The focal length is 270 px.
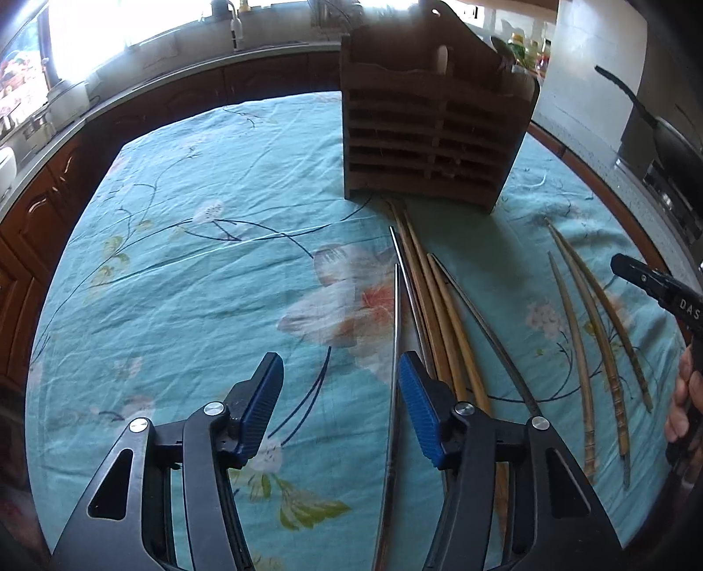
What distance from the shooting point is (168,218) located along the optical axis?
0.208 m

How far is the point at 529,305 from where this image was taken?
0.529 ft

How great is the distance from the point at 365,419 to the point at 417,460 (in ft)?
0.117

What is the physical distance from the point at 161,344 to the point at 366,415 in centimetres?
13.0

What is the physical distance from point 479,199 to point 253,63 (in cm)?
108.2

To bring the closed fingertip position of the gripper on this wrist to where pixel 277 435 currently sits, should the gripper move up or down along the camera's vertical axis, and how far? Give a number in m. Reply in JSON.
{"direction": "down", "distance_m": 0.038}

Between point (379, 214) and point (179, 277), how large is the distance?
160 millimetres

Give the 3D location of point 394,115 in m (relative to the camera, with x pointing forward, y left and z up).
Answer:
(0.157, -0.039, 0.119)

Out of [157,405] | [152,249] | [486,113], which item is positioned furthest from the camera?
[152,249]

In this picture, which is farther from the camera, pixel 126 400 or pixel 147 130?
pixel 147 130

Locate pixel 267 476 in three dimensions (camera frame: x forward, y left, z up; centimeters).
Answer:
(10.6, 3.4, -9.2)

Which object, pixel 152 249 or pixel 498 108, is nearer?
pixel 498 108

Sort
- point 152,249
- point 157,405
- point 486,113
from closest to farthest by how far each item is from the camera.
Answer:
point 157,405, point 486,113, point 152,249

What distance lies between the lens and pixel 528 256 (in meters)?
0.188

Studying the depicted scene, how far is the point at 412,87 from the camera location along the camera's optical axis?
0.449ft

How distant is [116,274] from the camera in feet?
0.567

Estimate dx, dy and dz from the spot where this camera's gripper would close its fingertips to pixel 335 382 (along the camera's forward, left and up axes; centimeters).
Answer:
(0.5, 0.1, -1.4)

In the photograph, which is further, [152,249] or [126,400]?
[152,249]

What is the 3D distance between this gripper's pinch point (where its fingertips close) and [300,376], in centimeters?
2.4

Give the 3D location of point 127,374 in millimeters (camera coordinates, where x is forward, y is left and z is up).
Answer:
(129, 136, -55)

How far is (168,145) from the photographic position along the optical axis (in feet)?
1.009

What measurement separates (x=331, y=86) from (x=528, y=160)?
0.972m

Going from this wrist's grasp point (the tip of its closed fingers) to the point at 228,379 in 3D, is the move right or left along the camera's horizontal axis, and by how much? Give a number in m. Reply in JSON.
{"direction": "left", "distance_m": 0.060}

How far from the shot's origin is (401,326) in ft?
0.504

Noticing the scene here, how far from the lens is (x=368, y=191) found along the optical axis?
22.3 centimetres

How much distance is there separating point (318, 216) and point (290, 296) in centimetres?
7.5

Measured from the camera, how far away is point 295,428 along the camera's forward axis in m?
0.121
